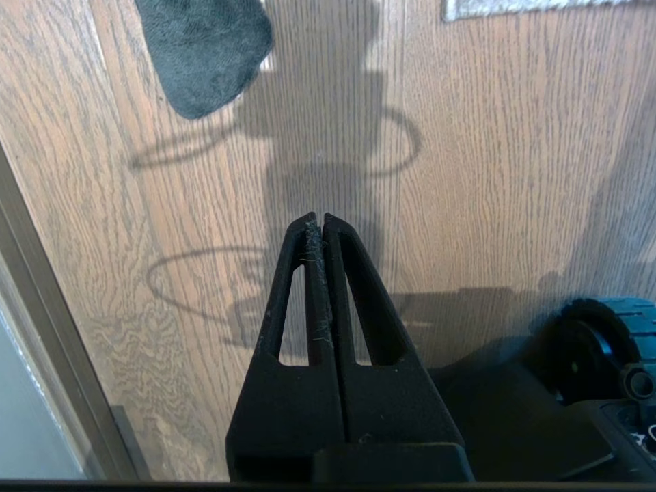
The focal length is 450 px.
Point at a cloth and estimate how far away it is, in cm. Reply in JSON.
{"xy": [204, 52], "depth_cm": 34.1}
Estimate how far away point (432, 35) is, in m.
0.367
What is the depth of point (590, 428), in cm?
32.2
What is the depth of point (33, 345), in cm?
45.0
